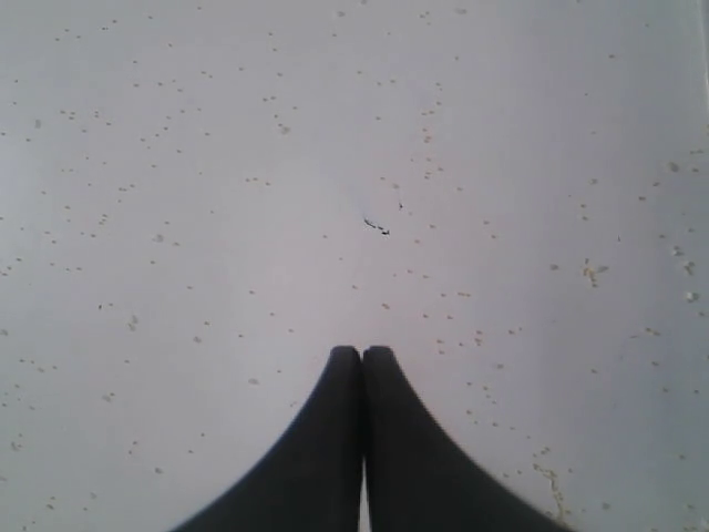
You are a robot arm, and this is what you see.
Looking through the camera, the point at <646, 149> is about 10 inches away.
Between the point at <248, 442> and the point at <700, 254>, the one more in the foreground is the point at <700, 254>.
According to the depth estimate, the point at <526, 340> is 10 inches from the camera.
